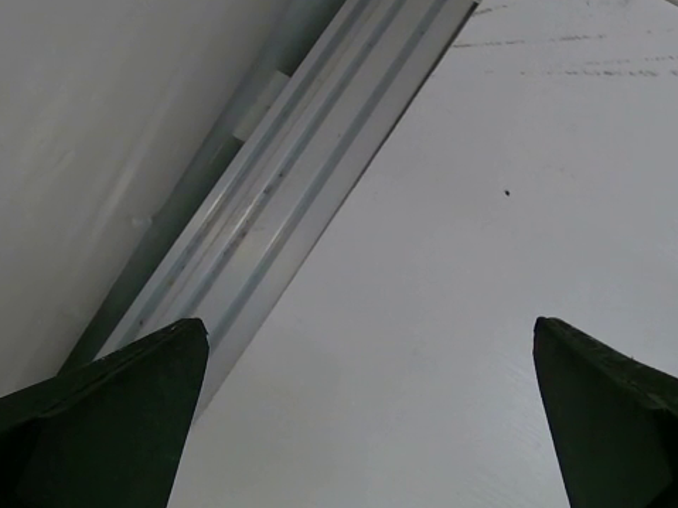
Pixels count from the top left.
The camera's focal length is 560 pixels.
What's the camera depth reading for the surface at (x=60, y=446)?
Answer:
About 8.9 cm.
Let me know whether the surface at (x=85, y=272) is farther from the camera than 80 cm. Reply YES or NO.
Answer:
NO.
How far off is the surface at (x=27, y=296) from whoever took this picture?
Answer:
Maybe 37.1 cm.
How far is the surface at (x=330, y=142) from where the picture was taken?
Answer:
44.4 cm from the camera.
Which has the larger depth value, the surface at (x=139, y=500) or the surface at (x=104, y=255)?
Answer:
The surface at (x=104, y=255) lies farther out.
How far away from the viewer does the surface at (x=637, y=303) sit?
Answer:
Looks like 37.7 cm.
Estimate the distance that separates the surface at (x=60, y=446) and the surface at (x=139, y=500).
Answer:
3.3 cm or so.
